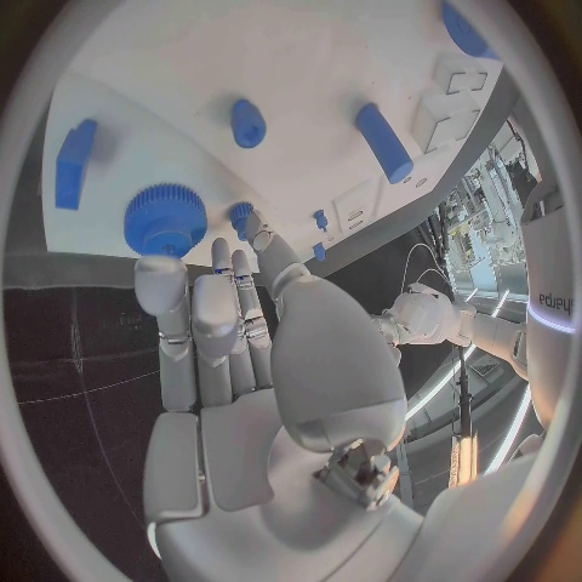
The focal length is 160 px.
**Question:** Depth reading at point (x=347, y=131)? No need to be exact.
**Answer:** 9 centimeters.

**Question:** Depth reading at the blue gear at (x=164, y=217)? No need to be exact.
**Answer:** 8 centimeters.

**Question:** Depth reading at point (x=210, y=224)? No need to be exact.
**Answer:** 13 centimeters.

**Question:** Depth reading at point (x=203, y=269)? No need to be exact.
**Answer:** 20 centimeters.

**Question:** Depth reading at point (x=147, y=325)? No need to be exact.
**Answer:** 49 centimeters.

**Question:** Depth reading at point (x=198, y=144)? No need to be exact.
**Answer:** 7 centimeters.

